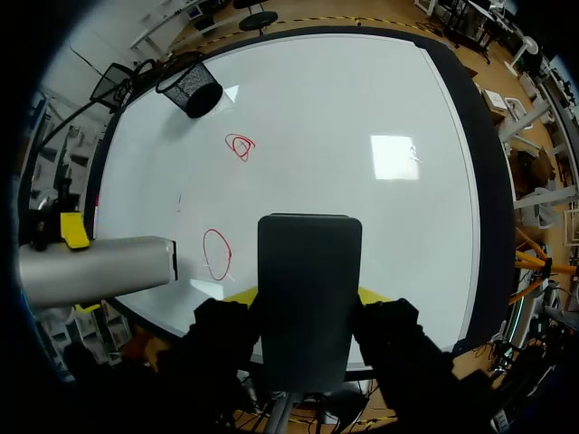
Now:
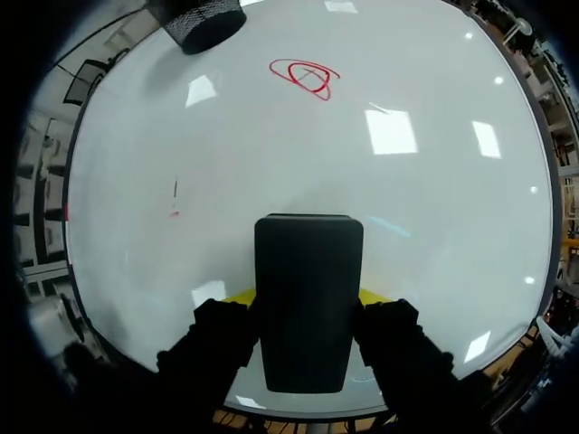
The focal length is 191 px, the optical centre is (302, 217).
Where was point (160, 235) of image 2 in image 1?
[169, 221]
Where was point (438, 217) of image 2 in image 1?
hidden
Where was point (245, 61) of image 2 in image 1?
[216, 132]
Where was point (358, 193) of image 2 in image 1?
[250, 209]
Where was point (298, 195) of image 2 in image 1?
[226, 208]
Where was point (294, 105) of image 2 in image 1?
[231, 164]
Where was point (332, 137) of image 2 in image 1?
[243, 182]
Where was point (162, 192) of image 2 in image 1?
[173, 199]
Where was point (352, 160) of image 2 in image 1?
[250, 193]
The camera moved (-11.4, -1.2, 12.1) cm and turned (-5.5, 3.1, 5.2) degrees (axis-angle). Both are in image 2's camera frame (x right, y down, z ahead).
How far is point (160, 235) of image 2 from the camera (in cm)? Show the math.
Match in image 1: (169, 221)
Lens distortion: too large to triangulate
Estimated depth ≈ 12.4 cm
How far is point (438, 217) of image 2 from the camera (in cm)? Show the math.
Match in image 1: hidden, so can't triangulate
Estimated depth ≈ 10.4 cm
